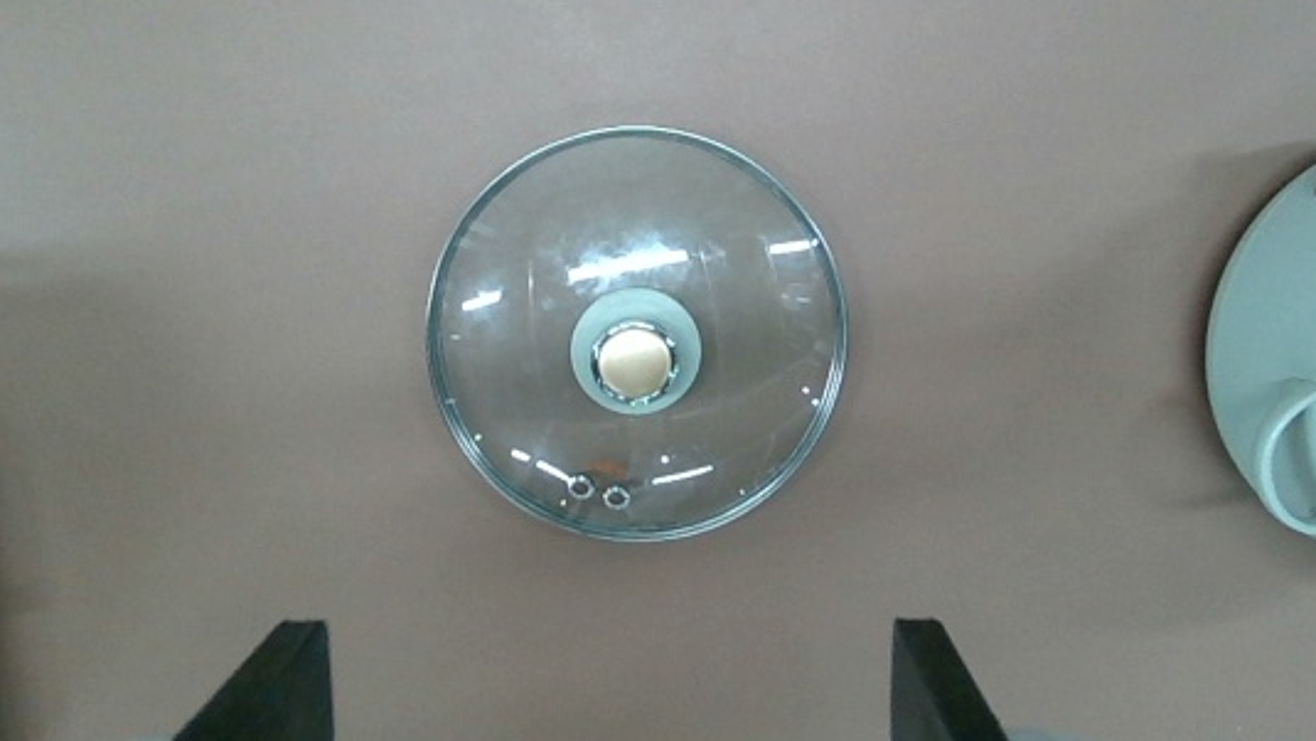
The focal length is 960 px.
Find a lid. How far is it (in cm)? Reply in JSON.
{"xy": [635, 313], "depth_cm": 52.8}
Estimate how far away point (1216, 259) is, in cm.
54.6
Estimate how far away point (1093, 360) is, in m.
0.554
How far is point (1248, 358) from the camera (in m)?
0.491
